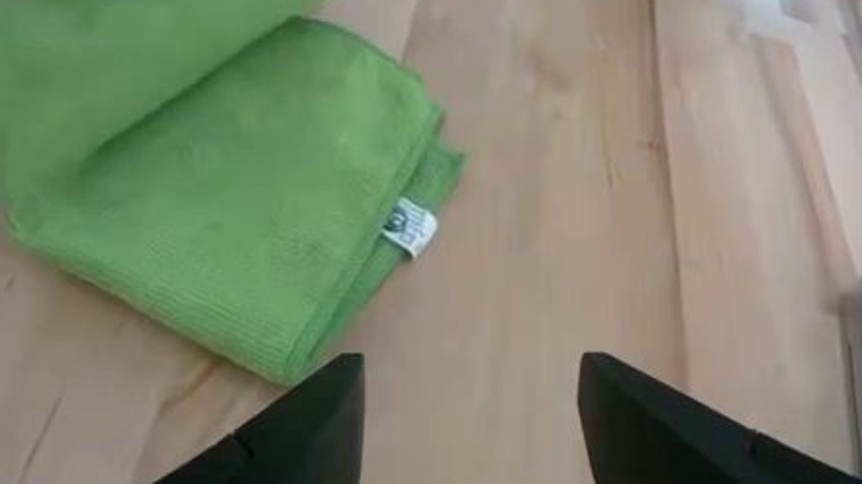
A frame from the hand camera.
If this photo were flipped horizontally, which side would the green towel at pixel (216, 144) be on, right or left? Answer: Right
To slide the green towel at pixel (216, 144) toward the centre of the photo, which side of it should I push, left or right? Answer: Left
